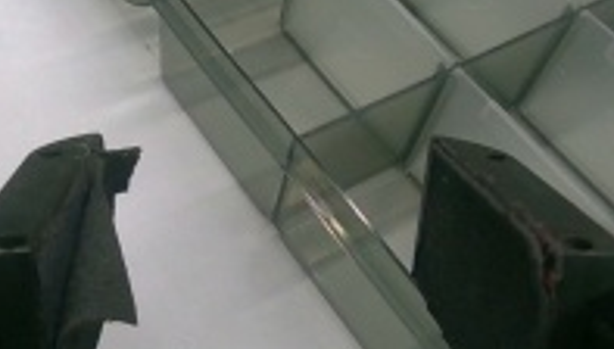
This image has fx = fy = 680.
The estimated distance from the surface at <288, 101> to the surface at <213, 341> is 8.2 centimeters.
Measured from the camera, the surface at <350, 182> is 19.2 centimeters away.
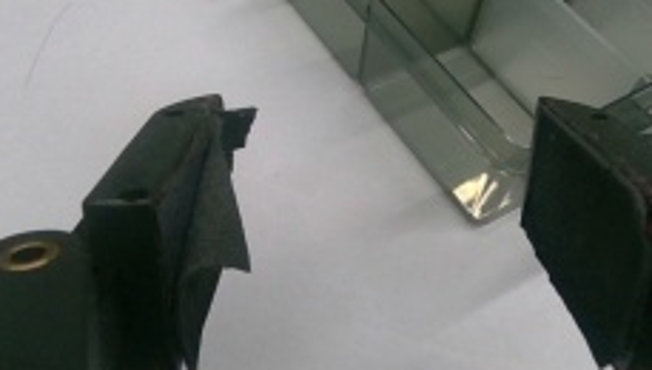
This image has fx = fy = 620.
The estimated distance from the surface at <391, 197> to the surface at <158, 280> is 11.4 centimeters.
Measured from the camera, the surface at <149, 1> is 22.3 centimeters away.
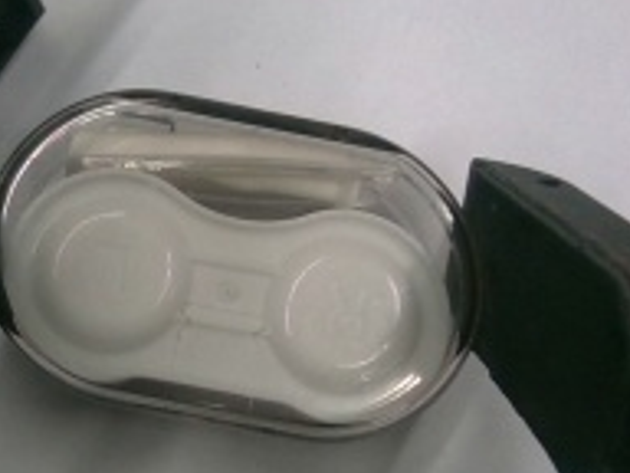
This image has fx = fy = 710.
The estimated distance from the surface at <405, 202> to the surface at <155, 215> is 3.1 centimeters.
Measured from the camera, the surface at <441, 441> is 11.1 centimeters away.
